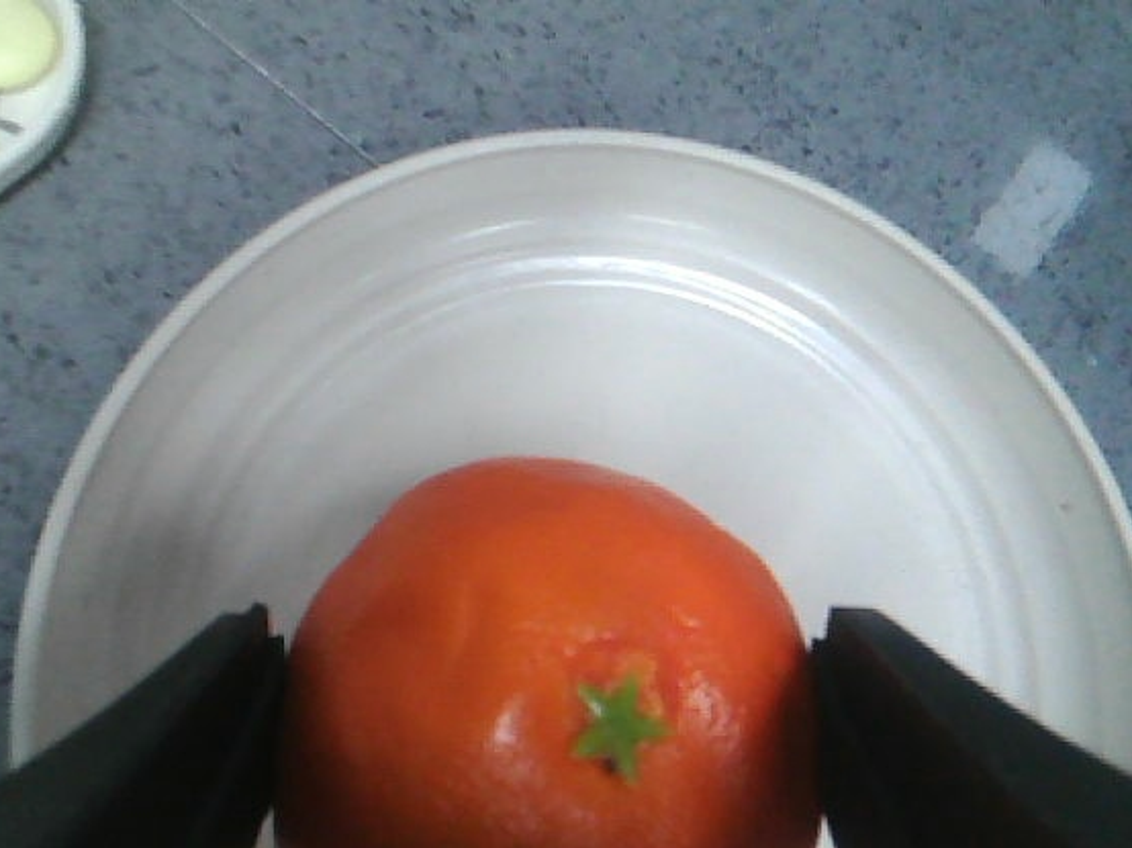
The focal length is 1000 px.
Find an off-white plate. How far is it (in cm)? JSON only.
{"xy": [671, 311], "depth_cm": 21.9}
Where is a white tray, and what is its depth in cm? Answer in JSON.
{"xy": [25, 121], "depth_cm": 19.9}
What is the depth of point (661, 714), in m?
0.097
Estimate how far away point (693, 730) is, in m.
0.097
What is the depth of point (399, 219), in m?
0.195
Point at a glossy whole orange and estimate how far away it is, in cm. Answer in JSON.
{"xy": [548, 761], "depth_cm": 9.3}
